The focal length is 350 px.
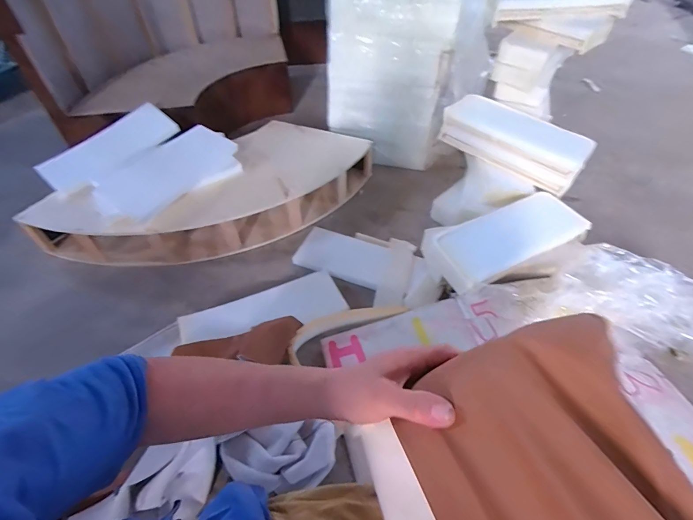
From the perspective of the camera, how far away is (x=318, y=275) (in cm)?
105.5

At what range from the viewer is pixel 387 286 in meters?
1.012

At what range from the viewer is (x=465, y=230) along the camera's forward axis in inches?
37.75

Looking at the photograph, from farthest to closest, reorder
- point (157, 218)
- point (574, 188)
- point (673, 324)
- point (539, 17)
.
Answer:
point (574, 188) > point (539, 17) > point (157, 218) > point (673, 324)

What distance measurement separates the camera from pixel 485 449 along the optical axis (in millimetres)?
245

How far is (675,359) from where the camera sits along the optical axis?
35.95 inches

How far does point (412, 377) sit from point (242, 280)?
0.867 m

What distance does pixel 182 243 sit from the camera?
1208 mm

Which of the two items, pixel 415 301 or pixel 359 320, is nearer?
pixel 359 320

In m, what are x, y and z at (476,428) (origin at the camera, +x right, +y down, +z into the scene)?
(0.093, 0.120, 0.250)

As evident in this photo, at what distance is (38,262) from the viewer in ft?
3.763

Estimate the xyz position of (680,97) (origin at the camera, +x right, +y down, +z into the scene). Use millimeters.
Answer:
(1813, -882, 1904)

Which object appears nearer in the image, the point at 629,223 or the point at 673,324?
the point at 673,324

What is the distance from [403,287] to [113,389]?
0.795m

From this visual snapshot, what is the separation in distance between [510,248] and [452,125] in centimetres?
47.7

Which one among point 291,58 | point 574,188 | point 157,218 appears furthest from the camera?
point 291,58

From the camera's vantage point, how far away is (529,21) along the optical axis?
1.182 meters

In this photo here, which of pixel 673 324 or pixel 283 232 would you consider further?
pixel 283 232

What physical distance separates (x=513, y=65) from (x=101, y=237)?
59.02 inches

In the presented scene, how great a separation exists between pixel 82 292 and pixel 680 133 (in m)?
2.546

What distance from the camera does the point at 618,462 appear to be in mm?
206

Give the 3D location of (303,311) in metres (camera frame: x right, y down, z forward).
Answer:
(-0.133, 0.160, 1.082)

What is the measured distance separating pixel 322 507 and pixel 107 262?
110.7 cm
